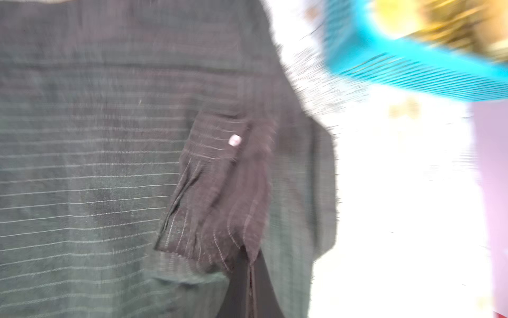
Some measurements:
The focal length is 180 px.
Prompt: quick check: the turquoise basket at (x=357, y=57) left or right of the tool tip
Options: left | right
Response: right

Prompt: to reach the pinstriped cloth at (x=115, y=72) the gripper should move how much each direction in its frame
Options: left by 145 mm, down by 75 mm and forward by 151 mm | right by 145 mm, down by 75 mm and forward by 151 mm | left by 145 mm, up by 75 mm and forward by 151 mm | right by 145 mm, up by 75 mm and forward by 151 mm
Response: left by 145 mm, up by 75 mm and forward by 151 mm

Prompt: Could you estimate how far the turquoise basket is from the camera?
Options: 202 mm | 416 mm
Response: 202 mm

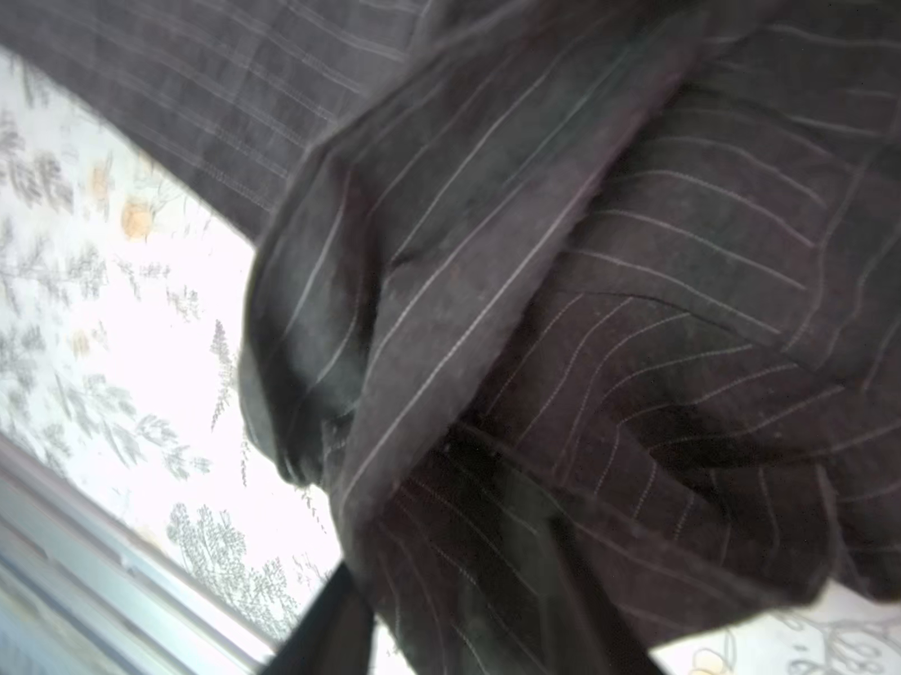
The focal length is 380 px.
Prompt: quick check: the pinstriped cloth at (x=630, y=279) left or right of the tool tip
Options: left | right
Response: right

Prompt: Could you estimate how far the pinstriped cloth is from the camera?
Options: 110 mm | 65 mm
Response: 110 mm

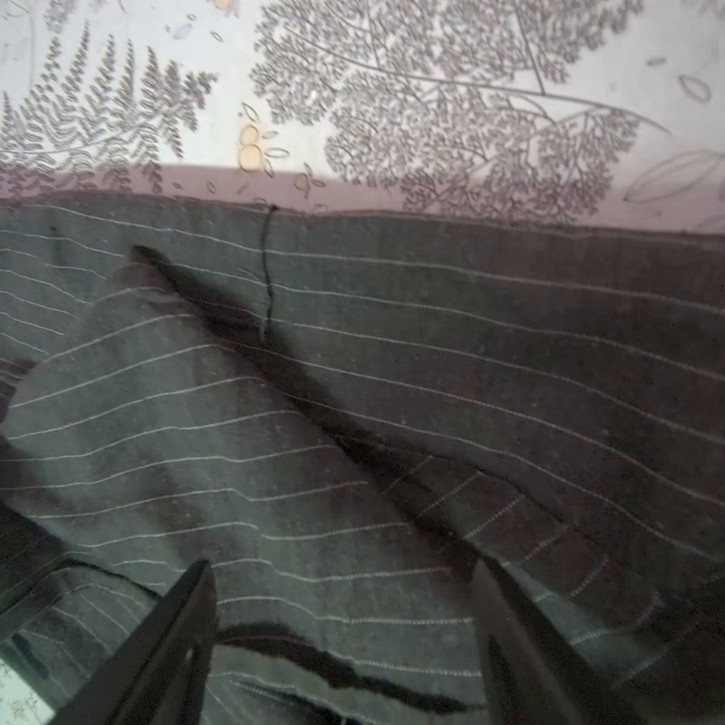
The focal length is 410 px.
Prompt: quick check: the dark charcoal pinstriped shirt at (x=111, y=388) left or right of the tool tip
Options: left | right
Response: left

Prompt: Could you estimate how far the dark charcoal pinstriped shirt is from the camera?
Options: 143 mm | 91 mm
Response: 143 mm

